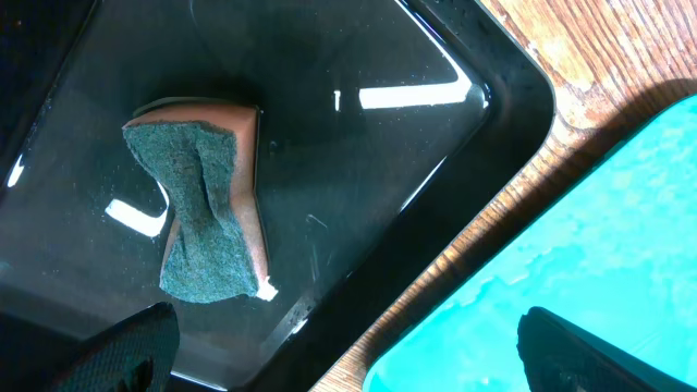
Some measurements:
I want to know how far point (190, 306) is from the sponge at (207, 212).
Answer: 8.5 cm
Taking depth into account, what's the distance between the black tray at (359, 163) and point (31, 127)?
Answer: 15.1 cm
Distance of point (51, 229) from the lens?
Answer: 17.8 cm
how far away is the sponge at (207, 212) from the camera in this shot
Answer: 15.9 cm
